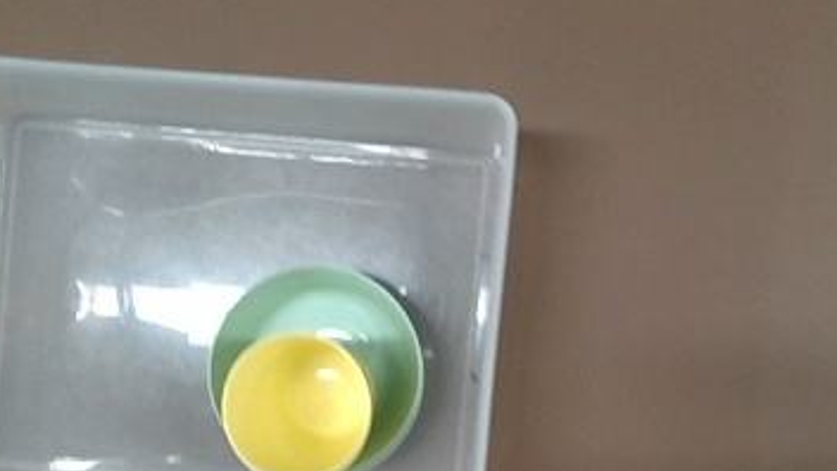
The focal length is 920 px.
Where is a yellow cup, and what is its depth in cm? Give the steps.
Pixel: (293, 391)
Endpoints: (222, 410), (372, 410)
Apparent size = 372 - 222 = 150 px
Physical size ≈ 7.4 cm
Distance from the camera = focal length * physical size / apparent size = 920 * 7.4 / 150 = 45.4 cm
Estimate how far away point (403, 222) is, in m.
0.552
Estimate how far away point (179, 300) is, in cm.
55.8
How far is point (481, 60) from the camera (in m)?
0.549
